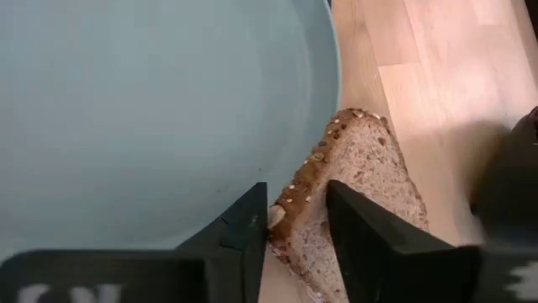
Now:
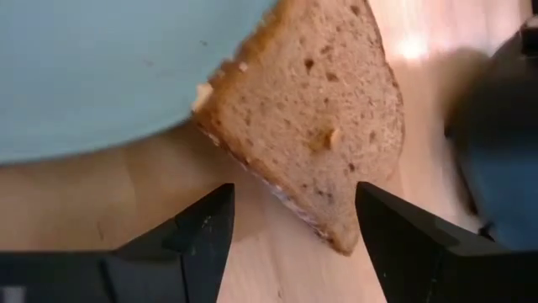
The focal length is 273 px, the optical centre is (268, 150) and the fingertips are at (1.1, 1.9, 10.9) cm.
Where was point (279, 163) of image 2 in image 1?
[320, 272]
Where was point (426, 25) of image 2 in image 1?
[440, 109]
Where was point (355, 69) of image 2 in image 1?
[381, 187]
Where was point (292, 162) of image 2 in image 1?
[329, 270]
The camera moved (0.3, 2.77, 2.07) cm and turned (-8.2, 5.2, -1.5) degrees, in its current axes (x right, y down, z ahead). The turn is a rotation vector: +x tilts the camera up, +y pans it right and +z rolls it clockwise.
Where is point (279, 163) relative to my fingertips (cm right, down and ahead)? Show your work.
In image 1: (320, 272)
Lens distortion: small
Without the rotation = (320, 272) rotated by (8.2, -5.2, 1.5) degrees = (290, 227)
Shift in y = 227 − 163 = 64 px
Pixels from centre = 227 − 150 = 77 px
Depth = (focal length × move down − pixels from centre × move ahead) ÷ shift = (273 × 2.77 − 77 × 2.07) ÷ 64 = (756.21 − 159.39) ÷ 64 = 596.82 ÷ 64 = 9.3 cm
Right of the camera = (x − centre x) × depth ÷ focal length = (279 − 268) × 9.3 ÷ 273 = 0.4 cm
Down from the camera = (y − centre y) × depth ÷ focal length = (163 − 150) × 9.3 ÷ 273 = 0.4 cm
Offset = (right, down, depth) − fingertips = (0.4, 0.4, 9.3) − (1.1, 1.9, 10.9) = (-0.7, -1.5, -1.6) cm
Between the fingers? no
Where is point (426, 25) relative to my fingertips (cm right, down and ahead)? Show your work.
In image 1: (440, 109)
Lens distortion: small
Without the rotation = (440, 109) rotated by (8.2, -5.2, 1.5) degrees = (413, 75)
Shift in y = 75 − 25 = 50 px
Pixels from centre = 75 − 150 = -75 px
Depth = (focal length × move down − pixels from centre × move ahead) ÷ shift = (273 × 2.77 − (-75) × 2.07) ÷ 50 = (756.21 − (-155.25)) ÷ 50 = 911.46 ÷ 50 = 18.2 cm
Right of the camera ≈ 10.7 cm
Down from the camera ≈ -8.4 cm
Offset = (right, down, depth) − fingertips = (10.7, -8.4, 18.2) − (1.1, 1.9, 10.9) = (9.6, -10.3, 7.3) cm
Between the fingers? no
